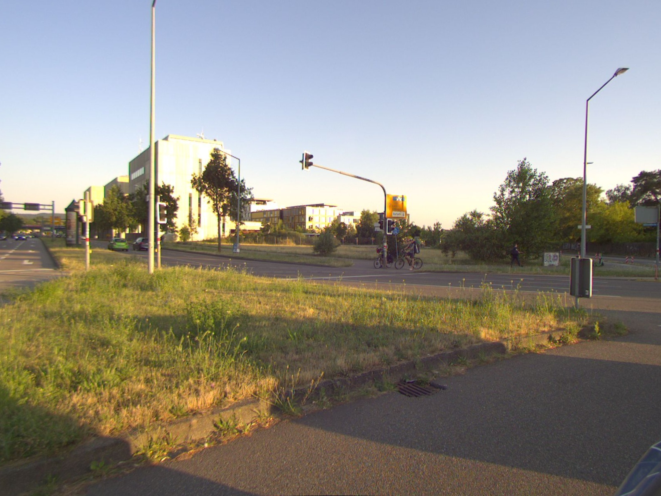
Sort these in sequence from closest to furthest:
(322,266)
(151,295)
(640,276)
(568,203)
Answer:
(151,295)
(640,276)
(322,266)
(568,203)

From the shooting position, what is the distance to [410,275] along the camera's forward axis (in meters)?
19.8

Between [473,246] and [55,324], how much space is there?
98.6 feet

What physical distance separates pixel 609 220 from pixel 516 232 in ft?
153

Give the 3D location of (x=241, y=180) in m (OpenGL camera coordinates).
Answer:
(-10.18, 7.36, -46.76)

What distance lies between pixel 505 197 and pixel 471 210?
2.66m

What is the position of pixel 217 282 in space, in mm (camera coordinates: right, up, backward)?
(-3213, -931, -11699)

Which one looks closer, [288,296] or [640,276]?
[288,296]

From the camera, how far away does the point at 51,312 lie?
22.8ft

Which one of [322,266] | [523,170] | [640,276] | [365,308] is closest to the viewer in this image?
[365,308]

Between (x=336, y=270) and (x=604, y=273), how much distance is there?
14.4 m

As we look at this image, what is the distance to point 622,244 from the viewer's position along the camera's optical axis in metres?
64.6

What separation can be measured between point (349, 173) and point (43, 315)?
1897cm

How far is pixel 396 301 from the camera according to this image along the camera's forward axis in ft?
25.5

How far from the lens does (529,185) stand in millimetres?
30066

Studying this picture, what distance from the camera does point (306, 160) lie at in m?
21.5

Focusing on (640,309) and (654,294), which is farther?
(654,294)

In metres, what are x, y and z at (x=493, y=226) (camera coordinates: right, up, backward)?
(12.25, 1.56, -30.62)

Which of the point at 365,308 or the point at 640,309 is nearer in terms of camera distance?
the point at 365,308

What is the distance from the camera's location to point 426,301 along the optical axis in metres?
8.68

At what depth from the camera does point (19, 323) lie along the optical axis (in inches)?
235

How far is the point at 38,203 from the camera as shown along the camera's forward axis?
73.0 meters

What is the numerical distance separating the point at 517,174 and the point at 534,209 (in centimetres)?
285
